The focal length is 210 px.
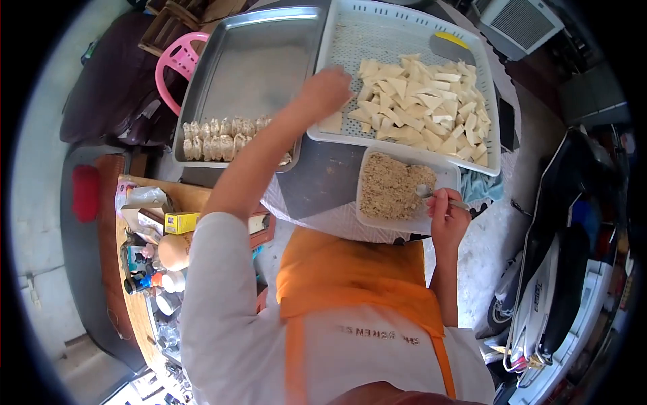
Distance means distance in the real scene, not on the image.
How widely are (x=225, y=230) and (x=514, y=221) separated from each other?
163.4 cm

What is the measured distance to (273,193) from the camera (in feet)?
1.45

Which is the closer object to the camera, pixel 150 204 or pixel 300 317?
pixel 300 317

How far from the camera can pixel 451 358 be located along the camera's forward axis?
180 millimetres

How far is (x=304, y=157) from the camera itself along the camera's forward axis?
43.3 centimetres

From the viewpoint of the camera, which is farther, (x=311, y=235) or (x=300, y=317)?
(x=311, y=235)

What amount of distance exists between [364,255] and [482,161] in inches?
15.00

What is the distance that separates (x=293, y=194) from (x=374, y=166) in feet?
0.59

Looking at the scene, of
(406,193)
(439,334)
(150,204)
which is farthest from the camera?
(150,204)

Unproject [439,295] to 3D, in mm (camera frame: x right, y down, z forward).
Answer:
(212, 156, 328)

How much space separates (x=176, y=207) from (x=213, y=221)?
442 millimetres

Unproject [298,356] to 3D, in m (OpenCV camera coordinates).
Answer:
(-0.028, 0.140, 0.167)

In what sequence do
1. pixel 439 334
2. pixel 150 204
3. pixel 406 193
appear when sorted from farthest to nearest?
pixel 150 204 → pixel 406 193 → pixel 439 334

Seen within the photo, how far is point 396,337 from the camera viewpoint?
0.695ft

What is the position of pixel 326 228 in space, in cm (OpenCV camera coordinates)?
(-0.1, 3.3, 44.6)

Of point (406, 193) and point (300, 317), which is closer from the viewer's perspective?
point (300, 317)

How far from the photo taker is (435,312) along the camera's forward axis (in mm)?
256

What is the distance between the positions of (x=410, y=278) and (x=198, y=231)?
0.43 metres

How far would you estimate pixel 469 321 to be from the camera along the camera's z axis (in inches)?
43.46

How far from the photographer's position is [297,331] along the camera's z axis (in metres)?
0.20

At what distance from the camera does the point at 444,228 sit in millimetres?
303

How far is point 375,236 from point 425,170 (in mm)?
180

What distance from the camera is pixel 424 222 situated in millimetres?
421
